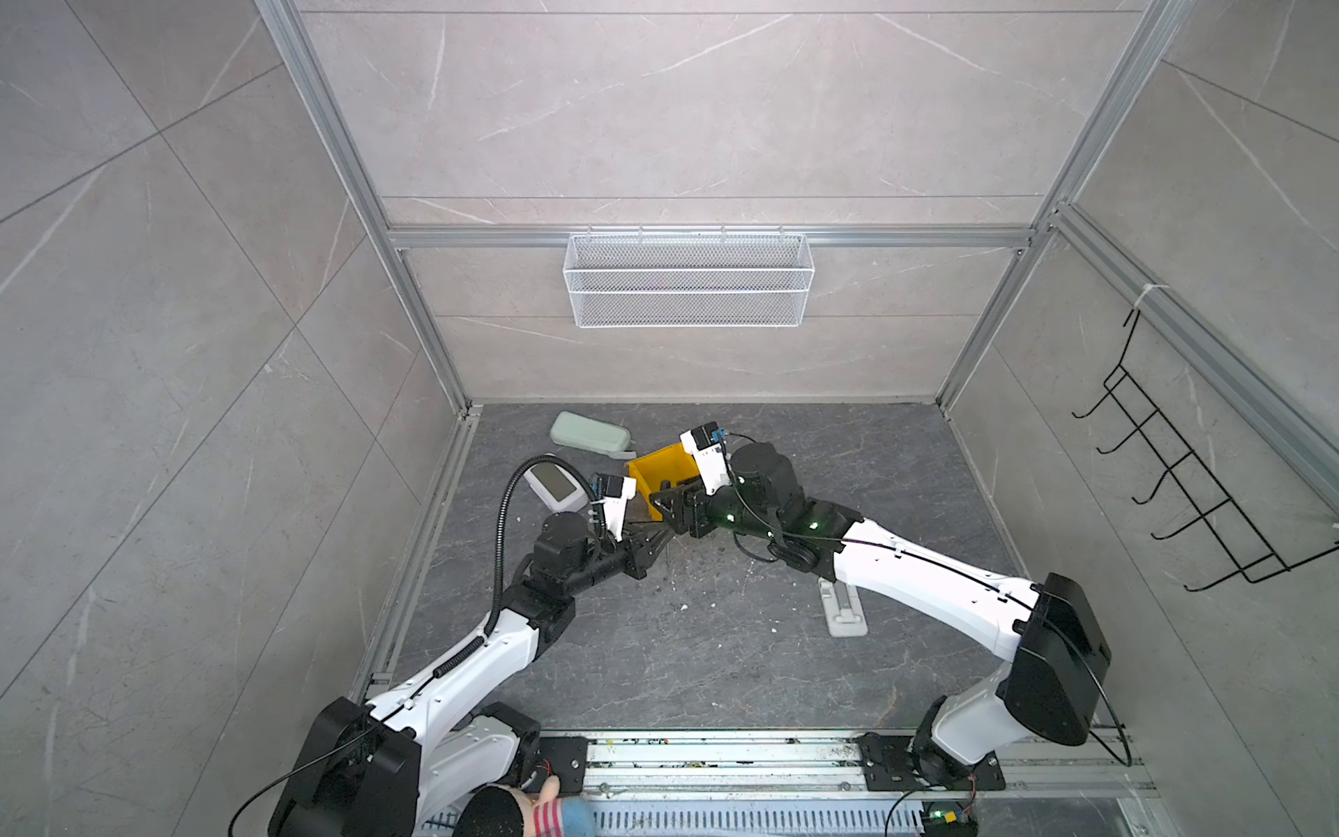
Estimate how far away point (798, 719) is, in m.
0.795
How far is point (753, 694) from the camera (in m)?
0.817
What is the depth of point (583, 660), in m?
0.848
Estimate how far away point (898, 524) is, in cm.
102.4
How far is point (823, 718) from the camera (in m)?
0.795
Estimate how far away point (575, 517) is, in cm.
64.9
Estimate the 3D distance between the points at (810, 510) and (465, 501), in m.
0.750
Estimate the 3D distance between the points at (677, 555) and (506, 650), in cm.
46.5
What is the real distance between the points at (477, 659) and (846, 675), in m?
0.599
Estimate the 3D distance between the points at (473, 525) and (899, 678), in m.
0.827
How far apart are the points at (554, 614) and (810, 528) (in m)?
0.321
